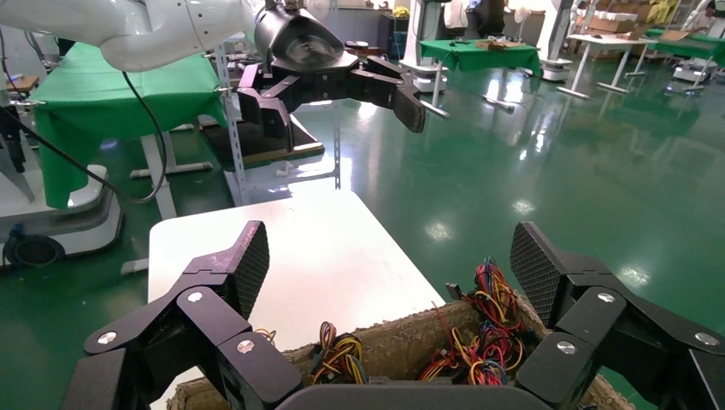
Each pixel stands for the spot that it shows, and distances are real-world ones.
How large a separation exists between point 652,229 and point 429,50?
211.9cm

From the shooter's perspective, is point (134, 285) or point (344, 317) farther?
point (134, 285)

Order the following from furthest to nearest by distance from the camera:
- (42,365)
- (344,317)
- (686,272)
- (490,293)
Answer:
(686,272)
(42,365)
(344,317)
(490,293)

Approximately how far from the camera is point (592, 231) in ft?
6.655

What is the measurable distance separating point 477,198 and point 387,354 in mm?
1991

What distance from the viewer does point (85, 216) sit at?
1643 mm

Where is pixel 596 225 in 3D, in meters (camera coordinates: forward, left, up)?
(2.080, -1.299, -0.089)

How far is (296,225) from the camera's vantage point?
0.979 m

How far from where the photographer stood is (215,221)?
95.5 cm

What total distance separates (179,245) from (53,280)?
1129mm

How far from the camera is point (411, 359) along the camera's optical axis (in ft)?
1.391

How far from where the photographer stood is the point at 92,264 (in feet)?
5.354

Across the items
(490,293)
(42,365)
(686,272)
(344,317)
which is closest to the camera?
(490,293)

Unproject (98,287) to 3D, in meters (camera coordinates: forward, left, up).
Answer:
(1.517, 1.093, -0.321)

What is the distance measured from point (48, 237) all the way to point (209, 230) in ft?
3.671

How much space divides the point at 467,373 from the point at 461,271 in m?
1.388

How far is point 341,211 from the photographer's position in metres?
1.033

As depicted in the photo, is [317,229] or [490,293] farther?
[317,229]

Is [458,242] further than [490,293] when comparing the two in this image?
Yes

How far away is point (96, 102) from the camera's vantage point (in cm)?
109.8

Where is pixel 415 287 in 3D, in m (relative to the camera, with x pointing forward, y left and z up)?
(0.799, -0.109, -0.168)

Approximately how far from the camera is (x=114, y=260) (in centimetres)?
165.5

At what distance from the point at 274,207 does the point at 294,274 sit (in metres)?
0.288
